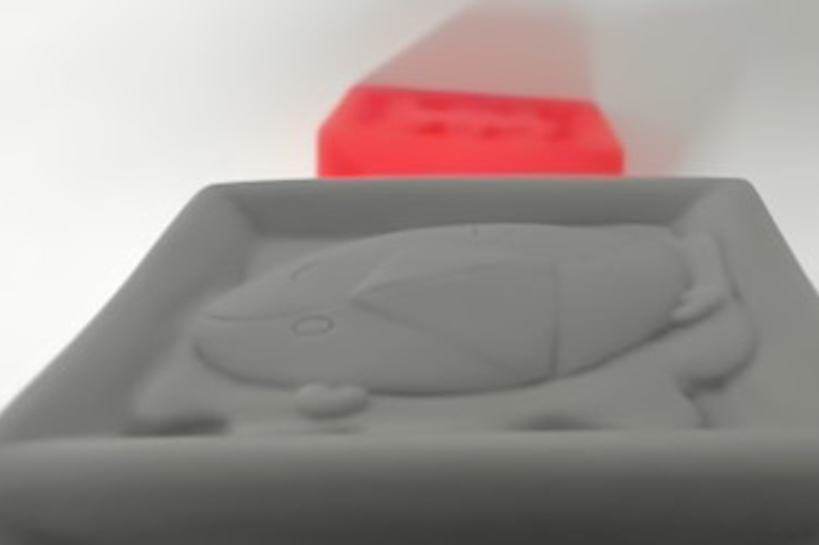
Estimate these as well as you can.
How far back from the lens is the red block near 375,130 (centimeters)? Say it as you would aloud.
twenty centimetres
